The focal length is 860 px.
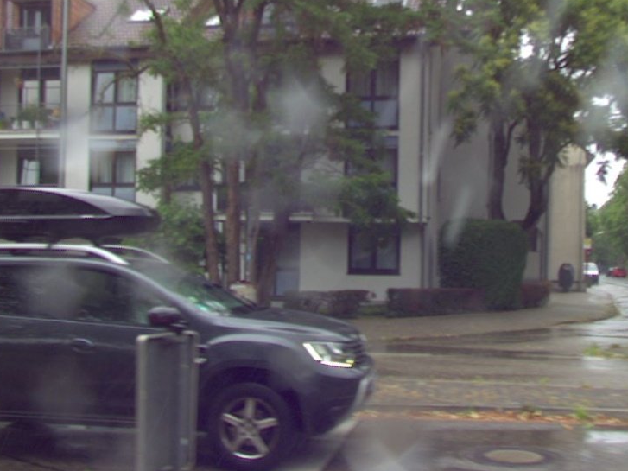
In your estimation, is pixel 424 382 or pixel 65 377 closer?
pixel 65 377

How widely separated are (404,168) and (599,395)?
59.0 feet

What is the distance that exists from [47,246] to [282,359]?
2.96 meters

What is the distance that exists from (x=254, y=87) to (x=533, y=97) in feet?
29.1

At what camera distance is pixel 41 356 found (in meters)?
6.54

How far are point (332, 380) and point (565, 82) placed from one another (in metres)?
22.8

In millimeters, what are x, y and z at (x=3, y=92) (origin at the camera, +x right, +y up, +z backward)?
(-11215, 5019, -31197)

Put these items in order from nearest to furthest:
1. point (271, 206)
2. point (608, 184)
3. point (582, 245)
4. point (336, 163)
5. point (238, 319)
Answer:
point (238, 319), point (336, 163), point (271, 206), point (608, 184), point (582, 245)

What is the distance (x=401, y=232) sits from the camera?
24.2 metres

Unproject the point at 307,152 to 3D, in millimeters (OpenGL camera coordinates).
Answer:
(-223, 2685, -28732)

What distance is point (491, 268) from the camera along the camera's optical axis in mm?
26207

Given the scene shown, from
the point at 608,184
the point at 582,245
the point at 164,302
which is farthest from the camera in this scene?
the point at 582,245

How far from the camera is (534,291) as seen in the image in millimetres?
29180

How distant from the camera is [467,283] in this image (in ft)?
85.6

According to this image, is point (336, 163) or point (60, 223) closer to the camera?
point (60, 223)

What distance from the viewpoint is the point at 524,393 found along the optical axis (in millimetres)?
9571

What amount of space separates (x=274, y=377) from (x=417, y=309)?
18342 millimetres

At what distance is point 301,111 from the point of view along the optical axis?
80.0ft

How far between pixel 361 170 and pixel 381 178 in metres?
0.78

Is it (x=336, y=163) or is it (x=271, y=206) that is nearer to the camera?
(x=336, y=163)

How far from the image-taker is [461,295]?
25.6 metres

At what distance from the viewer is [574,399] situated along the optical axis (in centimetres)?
891

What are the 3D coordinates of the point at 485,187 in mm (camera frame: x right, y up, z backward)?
(6520, 1731, -32668)
